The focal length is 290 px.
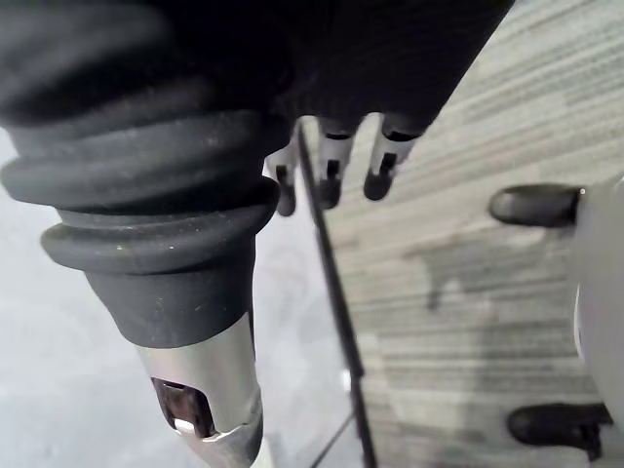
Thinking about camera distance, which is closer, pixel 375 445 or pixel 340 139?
pixel 340 139

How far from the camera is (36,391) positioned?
0.244 m

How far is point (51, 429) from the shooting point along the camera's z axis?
0.804 ft

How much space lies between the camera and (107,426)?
27.9cm

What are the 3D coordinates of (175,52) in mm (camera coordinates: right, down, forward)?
(-18, -26, 41)

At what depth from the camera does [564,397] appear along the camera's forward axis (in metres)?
0.472

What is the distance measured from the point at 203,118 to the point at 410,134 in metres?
0.088

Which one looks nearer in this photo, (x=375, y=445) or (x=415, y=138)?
(x=415, y=138)

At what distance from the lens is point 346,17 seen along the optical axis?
54 mm

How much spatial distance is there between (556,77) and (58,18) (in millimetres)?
648

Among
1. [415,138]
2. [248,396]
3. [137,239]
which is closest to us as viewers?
[137,239]

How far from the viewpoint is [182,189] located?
52 millimetres

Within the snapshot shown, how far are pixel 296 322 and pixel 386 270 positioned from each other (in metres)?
0.226

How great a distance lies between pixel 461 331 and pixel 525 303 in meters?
0.115

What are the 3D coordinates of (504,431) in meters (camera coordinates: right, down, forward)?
(0.357, 0.345, 0.536)

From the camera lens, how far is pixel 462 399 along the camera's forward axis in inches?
22.54

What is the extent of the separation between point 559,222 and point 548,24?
31.7 cm

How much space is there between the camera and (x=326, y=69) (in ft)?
0.215

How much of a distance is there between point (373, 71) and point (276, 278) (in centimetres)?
47.7

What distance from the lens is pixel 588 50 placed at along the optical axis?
443mm

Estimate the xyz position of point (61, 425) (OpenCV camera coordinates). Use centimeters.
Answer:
(-21.2, 16.0, 25.1)

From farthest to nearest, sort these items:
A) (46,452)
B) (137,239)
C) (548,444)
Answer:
(548,444)
(46,452)
(137,239)

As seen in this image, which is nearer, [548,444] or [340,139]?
[340,139]
